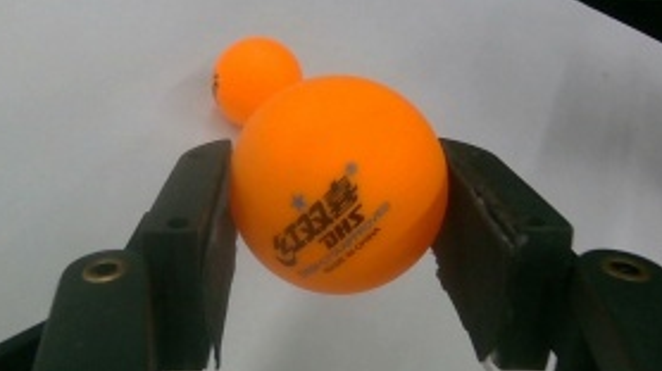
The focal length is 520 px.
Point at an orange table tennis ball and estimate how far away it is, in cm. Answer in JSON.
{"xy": [336, 160], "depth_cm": 6.9}
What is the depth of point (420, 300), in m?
0.20
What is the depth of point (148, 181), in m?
0.21
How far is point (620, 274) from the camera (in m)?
0.07
